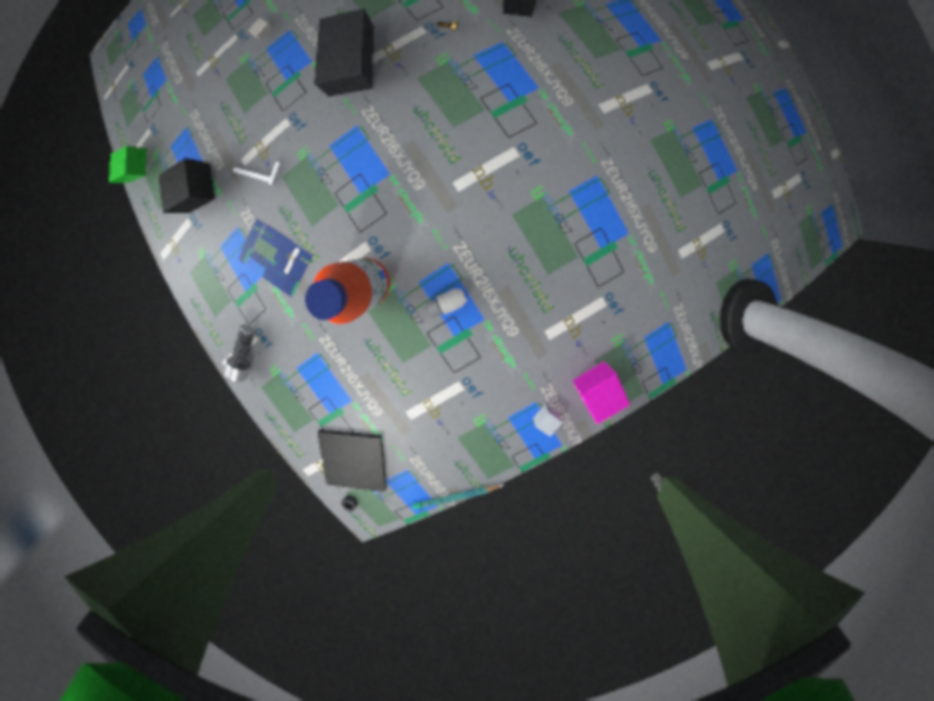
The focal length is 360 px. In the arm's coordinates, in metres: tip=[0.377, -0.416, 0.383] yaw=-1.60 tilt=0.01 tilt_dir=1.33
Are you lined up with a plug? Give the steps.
Plug: at (446, 303)
Going straight down, the gripper lands at: (474, 301)
Error right in the picture ≈ -0.027 m
Error up in the picture ≈ 0.000 m
Picture right, in the arm's axes = (cos(yaw), sin(yaw)) = (cos(-1.60), sin(-1.60)) = (-0.029, -1.000)
Picture up, in the arm's axes = (-sin(yaw), cos(yaw)) = (1.000, -0.029)
Move = error right * picture right + error up * picture up = -0.027 * (-0.029, -1.000) + 0.000 * (1.000, -0.029) = (0.001, 0.027) m
Goal = tip + move = (0.377, -0.416) + (0.001, 0.027) = (0.378, -0.389) m
Distance to move = sqrt(0.001^2 + 0.027^2) = 0.027 m
Lined up (within 0.02 m)? 0.027 >= 0.02, so no
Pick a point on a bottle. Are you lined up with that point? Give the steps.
Bottle: at (347, 289)
Going straight down, the gripper lands at: (474, 301)
Error right in the picture ≈ -0.096 m
Error up in the picture ≈ 0.024 m
Picture right, in the arm's axes = (cos(yaw), sin(yaw)) = (cos(-1.60), sin(-1.60)) = (-0.029, -1.000)
Picture up, in the arm's axes = (-sin(yaw), cos(yaw)) = (1.000, -0.029)
Move = error right * picture right + error up * picture up = -0.096 * (-0.029, -1.000) + 0.024 * (1.000, -0.029) = (0.027, 0.095) m
Goal = tip + move = (0.377, -0.416) + (0.027, 0.095) = (0.404, -0.321) m
Distance to move = sqrt(0.027^2 + 0.095^2) = 0.099 m
Lined up (within 0.02 m)? 0.099 >= 0.02, so no
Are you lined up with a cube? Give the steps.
Cube: at (548, 420)
Going straight down, the gripper lands at: (474, 301)
Error right in the picture ≈ 0.080 m
Error up in the picture ≈ -0.121 m
Picture right, in the arm's axes = (cos(yaw), sin(yaw)) = (cos(-1.60), sin(-1.60)) = (-0.029, -1.000)
Picture up, in the arm's axes = (-sin(yaw), cos(yaw)) = (1.000, -0.029)
Move = error right * picture right + error up * picture up = 0.080 * (-0.029, -1.000) + (-0.121) * (1.000, -0.029) = (-0.123, -0.076) m
Goal = tip + move = (0.377, -0.416) + (-0.123, -0.076) = (0.254, -0.492) m
Distance to move = sqrt((-0.123)^2 + (-0.076)^2) = 0.145 m
Lined up (within 0.02 m)? 0.145 >= 0.02, so no
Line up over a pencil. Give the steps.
Pencil: at (455, 497)
Going straight down, the gripper lands at: (474, 301)
Error right in the picture ≈ -0.019 m
Error up in the picture ≈ -0.237 m
Picture right, in the arm's axes = (cos(yaw), sin(yaw)) = (cos(-1.60), sin(-1.60)) = (-0.029, -1.000)
Picture up, in the arm's axes = (-sin(yaw), cos(yaw)) = (1.000, -0.029)
Move = error right * picture right + error up * picture up = -0.019 * (-0.029, -1.000) + (-0.237) * (1.000, -0.029) = (-0.236, 0.026) m
Goal = tip + move = (0.377, -0.416) + (-0.236, 0.026) = (0.141, -0.390) m
Distance to move = sqrt((-0.236)^2 + 0.026^2) = 0.237 m
Lined up to begin with (within 0.02 m)? 0.237 >= 0.02, so no
